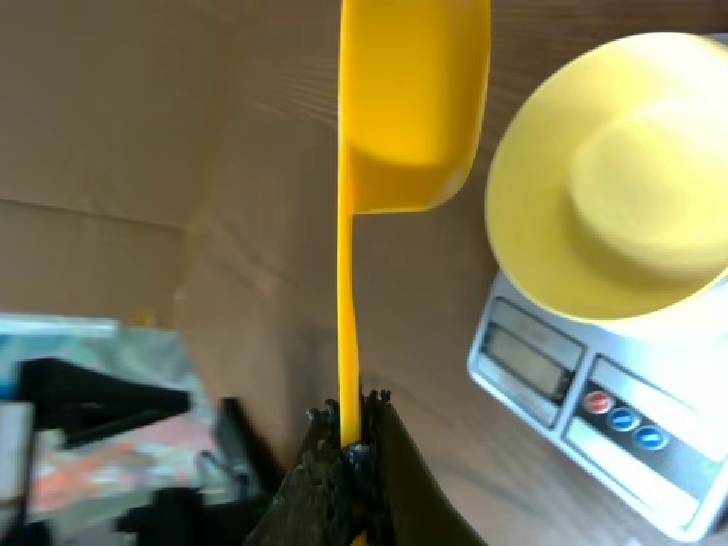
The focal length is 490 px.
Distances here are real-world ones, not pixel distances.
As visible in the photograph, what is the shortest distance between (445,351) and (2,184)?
749mm

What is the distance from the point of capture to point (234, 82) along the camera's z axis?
2.763ft

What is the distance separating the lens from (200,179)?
35.14 inches

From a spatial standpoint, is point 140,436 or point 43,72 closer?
point 43,72

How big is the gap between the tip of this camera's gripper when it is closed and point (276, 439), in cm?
51.1

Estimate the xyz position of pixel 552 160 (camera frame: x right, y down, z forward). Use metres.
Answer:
(0.098, -0.059, 0.259)

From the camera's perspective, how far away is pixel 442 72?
0.103 m

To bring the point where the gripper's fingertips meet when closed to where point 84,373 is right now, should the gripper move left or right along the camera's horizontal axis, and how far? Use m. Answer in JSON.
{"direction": "left", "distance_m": 0.139}

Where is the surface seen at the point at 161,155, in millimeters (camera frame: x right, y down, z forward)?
(-354, -205, 840)

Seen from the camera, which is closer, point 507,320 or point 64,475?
point 507,320

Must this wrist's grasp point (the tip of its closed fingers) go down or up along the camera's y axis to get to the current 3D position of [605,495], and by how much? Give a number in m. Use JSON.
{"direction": "down", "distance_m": 0.087}

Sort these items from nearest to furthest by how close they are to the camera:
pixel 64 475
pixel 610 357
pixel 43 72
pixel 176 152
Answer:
pixel 610 357 < pixel 43 72 < pixel 176 152 < pixel 64 475

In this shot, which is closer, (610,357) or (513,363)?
(610,357)

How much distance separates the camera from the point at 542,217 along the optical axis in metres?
0.262

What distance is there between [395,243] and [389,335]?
82 mm

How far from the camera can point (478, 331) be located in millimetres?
332

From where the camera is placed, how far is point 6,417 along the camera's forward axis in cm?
17.0

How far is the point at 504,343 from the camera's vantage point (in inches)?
12.41

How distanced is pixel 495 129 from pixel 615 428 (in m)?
0.218

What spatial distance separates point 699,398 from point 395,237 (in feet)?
0.871

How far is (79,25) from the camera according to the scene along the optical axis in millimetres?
710

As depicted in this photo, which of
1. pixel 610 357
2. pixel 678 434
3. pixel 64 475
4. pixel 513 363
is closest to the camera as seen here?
pixel 678 434

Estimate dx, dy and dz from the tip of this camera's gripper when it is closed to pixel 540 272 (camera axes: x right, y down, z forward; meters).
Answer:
(0.090, -0.035, 0.147)

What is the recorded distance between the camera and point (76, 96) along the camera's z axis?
2.434 feet

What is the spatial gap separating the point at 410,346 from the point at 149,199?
2.115ft

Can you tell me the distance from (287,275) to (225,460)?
24.7cm

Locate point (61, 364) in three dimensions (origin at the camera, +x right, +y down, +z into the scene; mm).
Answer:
(-153, 47, 241)
